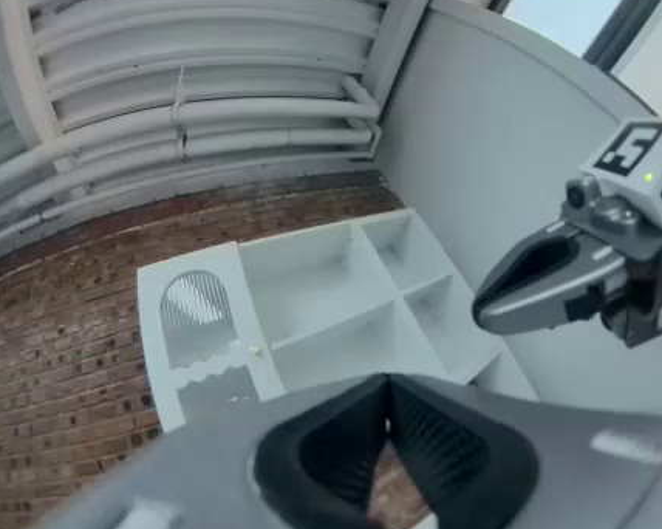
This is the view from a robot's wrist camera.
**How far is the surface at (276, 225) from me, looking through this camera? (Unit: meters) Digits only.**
1.19

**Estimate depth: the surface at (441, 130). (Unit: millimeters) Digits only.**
1029

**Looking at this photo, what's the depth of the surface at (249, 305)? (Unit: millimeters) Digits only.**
631

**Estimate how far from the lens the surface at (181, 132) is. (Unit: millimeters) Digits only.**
930

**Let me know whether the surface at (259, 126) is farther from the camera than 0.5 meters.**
yep

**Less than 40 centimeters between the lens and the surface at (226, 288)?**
nope

